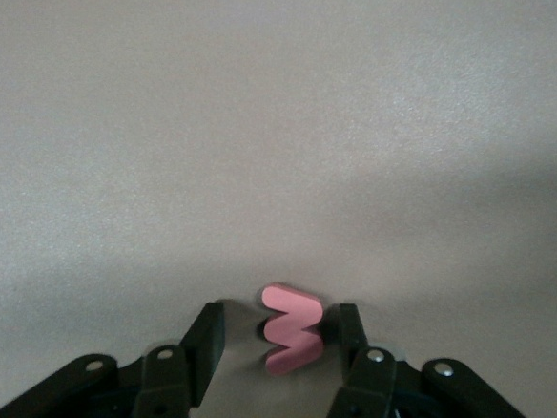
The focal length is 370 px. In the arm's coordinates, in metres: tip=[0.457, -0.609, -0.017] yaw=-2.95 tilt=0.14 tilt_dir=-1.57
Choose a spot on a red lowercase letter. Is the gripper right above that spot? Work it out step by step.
Red lowercase letter: pixel (294, 341)
Going straight down, the gripper lands at: (281, 332)
Offset right in the picture ≈ 0.006 m
Offset up in the picture ≈ 0.002 m
Picture right, in the arm's axes = (cos(yaw), sin(yaw)) = (cos(-2.95), sin(-2.95)) = (-0.982, -0.190)
Picture up, in the arm's axes = (-sin(yaw), cos(yaw)) = (0.190, -0.982)
Move = offset right · picture right + offset up · picture up = 0.006 · (-0.982, -0.190) + 0.002 · (0.190, -0.982) = (-0.006, -0.003) m
Target = tip + move = (0.457, -0.609) + (-0.006, -0.003) = (0.451, -0.612) m
Length of the move = √((-0.006)² + (-0.003)²) = 0.007 m
Lined up (within 0.02 m)? 0.007 < 0.02, so yes
